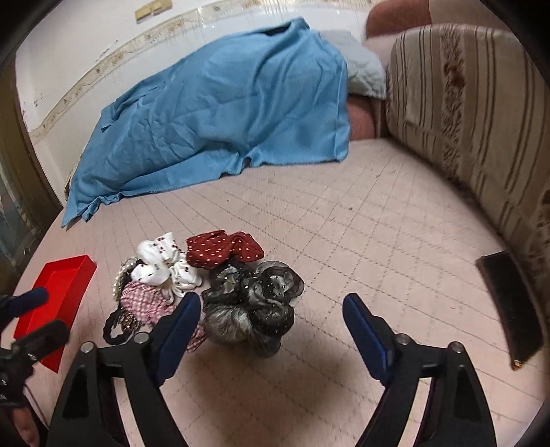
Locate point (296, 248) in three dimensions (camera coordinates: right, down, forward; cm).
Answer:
(3.2, 1.3, 26.4)

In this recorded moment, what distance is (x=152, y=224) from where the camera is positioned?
37.4 centimetres

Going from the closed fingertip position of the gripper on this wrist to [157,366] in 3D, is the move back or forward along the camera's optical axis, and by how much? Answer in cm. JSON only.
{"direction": "back", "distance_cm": 7.0}

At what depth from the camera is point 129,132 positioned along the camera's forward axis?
0.462 meters

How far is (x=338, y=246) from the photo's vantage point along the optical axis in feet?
0.827

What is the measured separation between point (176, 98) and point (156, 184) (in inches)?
9.26

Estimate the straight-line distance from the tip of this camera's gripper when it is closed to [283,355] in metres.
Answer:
0.082

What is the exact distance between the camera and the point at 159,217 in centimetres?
38.6

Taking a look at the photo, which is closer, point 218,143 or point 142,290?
point 142,290

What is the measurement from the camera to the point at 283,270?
187 mm

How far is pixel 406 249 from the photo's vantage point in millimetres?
223

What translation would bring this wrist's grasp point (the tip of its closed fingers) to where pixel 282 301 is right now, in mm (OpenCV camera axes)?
(8, 15, 39)

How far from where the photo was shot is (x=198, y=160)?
0.486 meters

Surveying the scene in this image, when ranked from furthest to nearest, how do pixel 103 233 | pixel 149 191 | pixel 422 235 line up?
1. pixel 149 191
2. pixel 103 233
3. pixel 422 235

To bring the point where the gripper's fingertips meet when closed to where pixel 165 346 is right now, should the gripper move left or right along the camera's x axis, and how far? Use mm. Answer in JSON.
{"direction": "left", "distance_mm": 43}

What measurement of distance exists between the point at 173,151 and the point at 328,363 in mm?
547

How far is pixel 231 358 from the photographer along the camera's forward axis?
17.6cm

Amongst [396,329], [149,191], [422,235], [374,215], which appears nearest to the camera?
[396,329]

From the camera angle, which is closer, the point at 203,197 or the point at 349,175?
the point at 349,175

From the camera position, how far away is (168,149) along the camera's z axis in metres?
0.466

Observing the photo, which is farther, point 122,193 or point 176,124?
point 122,193

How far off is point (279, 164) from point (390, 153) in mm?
271

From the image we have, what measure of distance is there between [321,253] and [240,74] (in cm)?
42.7

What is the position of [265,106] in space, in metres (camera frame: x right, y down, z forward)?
(-0.015, -0.308, 0.427)

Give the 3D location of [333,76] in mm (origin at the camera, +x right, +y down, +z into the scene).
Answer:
(145, -378, 371)

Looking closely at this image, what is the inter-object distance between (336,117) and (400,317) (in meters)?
0.420

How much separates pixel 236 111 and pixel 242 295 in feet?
1.379
